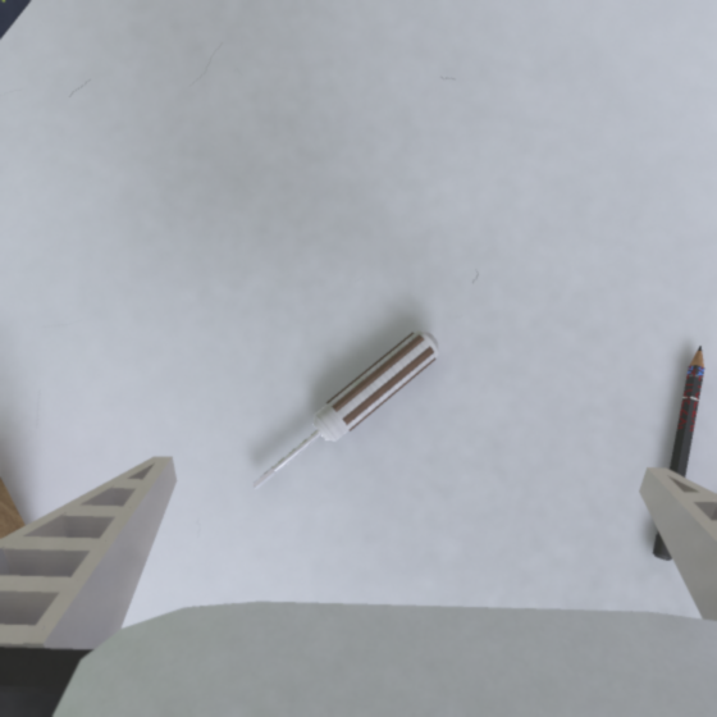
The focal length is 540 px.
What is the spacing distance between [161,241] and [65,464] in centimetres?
10.9

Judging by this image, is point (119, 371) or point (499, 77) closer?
point (119, 371)

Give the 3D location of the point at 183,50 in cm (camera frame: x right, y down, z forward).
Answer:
(-9.4, -16.6, 28.9)

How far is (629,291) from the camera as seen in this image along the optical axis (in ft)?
0.831

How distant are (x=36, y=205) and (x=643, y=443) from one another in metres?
0.302

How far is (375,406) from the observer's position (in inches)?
8.88

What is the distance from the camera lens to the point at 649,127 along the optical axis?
28.1 cm

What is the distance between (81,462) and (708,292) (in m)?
0.294

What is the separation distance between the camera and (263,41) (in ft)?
0.957

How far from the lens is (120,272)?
9.87 inches

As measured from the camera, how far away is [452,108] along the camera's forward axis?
0.282 m

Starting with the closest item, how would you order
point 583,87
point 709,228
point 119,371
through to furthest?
point 119,371 < point 709,228 < point 583,87

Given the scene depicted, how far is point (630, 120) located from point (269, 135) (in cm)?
18.9

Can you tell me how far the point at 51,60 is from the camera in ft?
0.935

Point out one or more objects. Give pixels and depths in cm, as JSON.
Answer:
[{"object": "screwdriver", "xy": [366, 393], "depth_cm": 22.1}, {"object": "pencil", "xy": [684, 433], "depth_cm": 22.8}]

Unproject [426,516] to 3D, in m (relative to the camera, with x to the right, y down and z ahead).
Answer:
(0.028, 0.065, 0.222)

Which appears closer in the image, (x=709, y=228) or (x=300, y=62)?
(x=709, y=228)

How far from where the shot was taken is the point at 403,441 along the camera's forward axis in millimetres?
231
